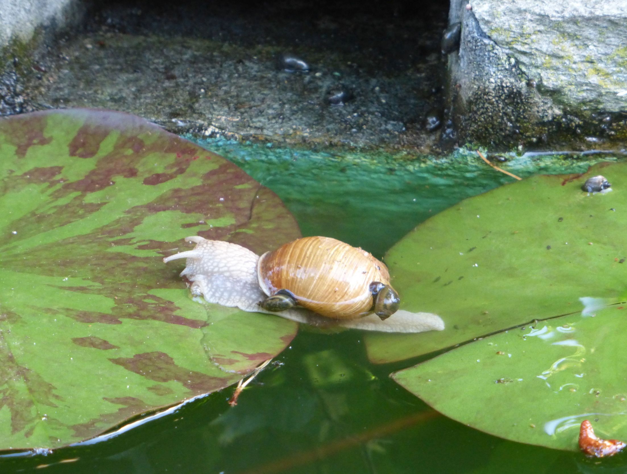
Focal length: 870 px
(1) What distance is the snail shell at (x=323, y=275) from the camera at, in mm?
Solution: ~256 mm
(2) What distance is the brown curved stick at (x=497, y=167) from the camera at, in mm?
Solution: ~314 mm
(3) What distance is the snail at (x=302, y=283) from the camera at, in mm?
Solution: ~257 mm
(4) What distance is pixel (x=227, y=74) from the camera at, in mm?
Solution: ~374 mm
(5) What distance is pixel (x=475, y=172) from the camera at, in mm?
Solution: ~313 mm
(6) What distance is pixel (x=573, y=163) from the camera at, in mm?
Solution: ~311 mm
